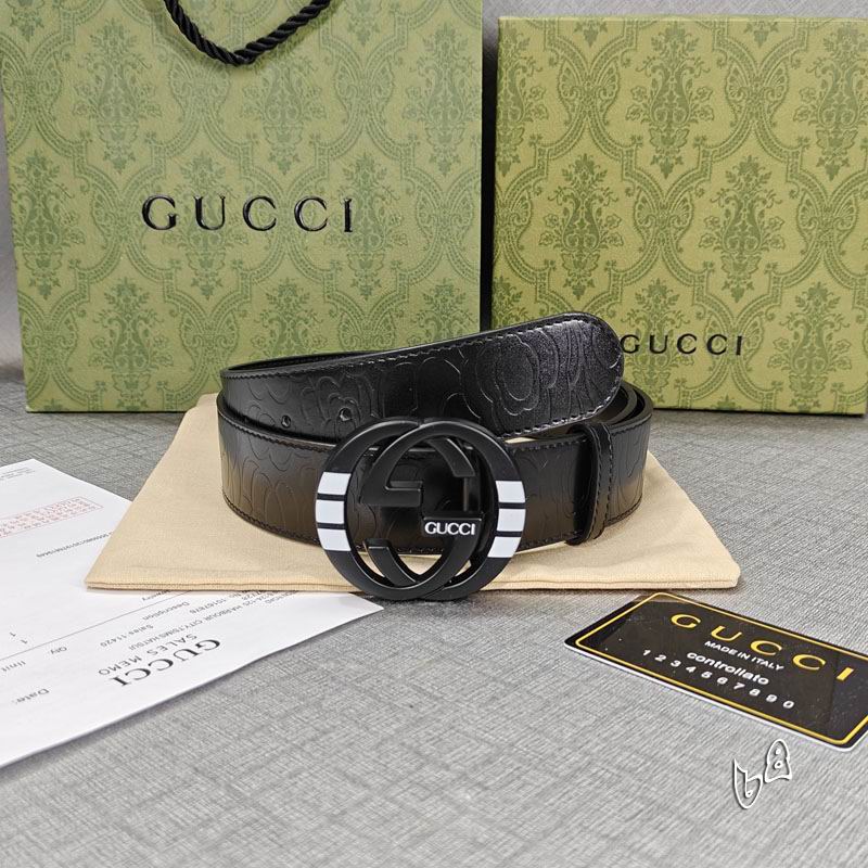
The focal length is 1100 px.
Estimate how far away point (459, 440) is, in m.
0.385
